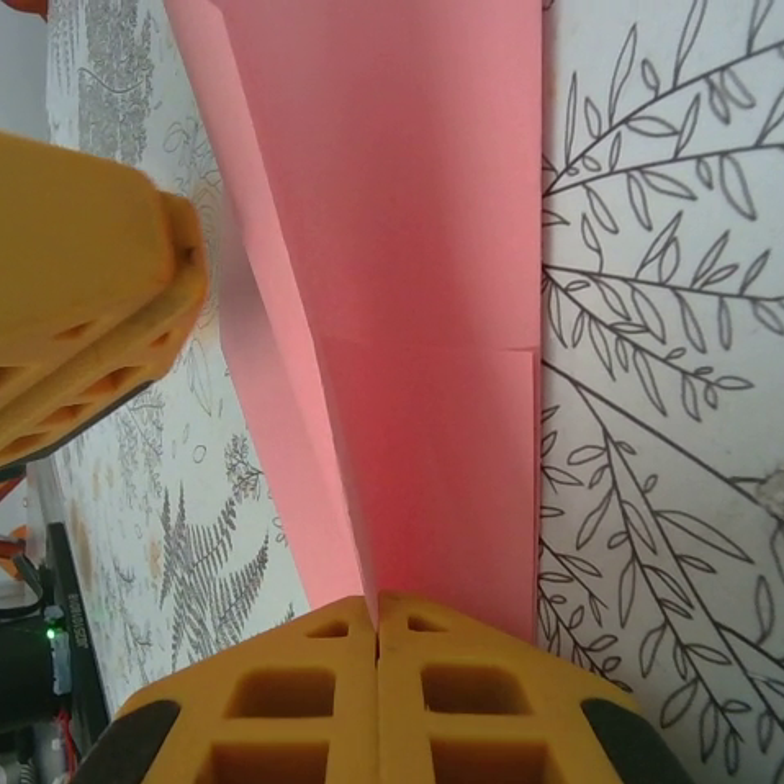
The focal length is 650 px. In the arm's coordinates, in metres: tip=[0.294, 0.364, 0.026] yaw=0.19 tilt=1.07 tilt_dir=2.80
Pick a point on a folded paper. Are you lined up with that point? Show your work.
Folded paper: pixel (405, 246)
Going straight down, the gripper lands at: (438, 612)
Gap right in the picture ≈ 0.000 m
Gap up in the picture ≈ 0.056 m
Picture right, in the arm's axes = (cos(yaw), sin(yaw)) = (cos(0.19), sin(0.19)) = (0.982, 0.189)
Picture up, in the arm's axes = (-sin(yaw), cos(yaw)) = (-0.189, 0.982)
Move = gap right × picture right + gap up × picture up = 0.000 × (0.982, 0.189) + 0.056 × (-0.189, 0.982) = (-0.011, 0.055) m
Goal = tip + move = (0.294, 0.364) + (-0.011, 0.055) = (0.283, 0.419) m
Length of the move = √((-0.011)² + 0.055²) = 0.056 m
Lined up (within 0.02 m)? 0.056 ≥ 0.02, so no
